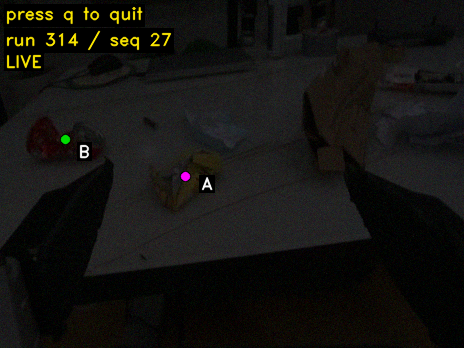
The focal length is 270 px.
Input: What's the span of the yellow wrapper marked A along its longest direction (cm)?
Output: 9.6cm
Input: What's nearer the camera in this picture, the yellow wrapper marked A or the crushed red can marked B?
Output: The yellow wrapper
